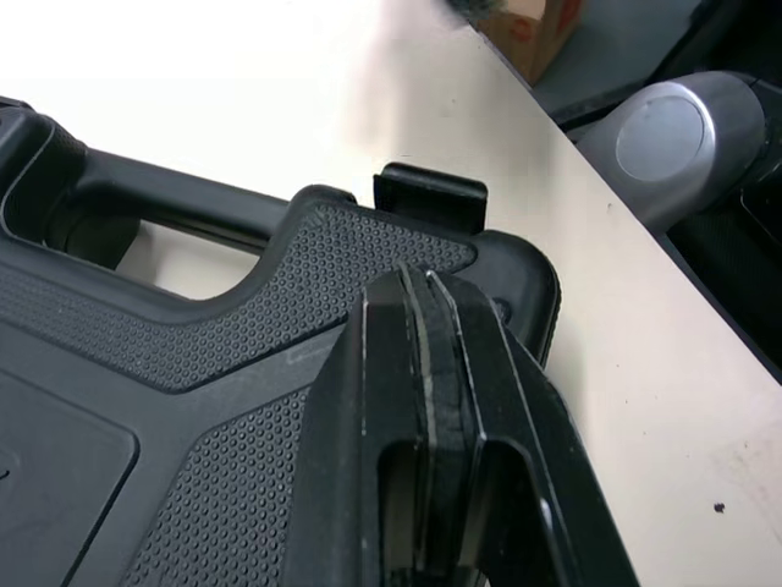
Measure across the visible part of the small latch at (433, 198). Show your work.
Actual size: about 3.1 cm
Edges: (374, 184), (485, 211)
Size in pixels = sqrt((485 - 374)^2 + (211 - 184)^2) = 114 px
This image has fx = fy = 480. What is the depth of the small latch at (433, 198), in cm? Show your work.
Distance from the camera = focal length * actual size / size in pixels = 480 * 3.1 / 114 = 13.1 cm
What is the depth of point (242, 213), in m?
0.143
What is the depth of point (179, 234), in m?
0.181
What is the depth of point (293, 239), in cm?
12.0
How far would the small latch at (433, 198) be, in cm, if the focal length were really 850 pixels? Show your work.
Distance from the camera = focal length * actual size / size in pixels = 850 * 3.1 / 114 = 23.1 cm
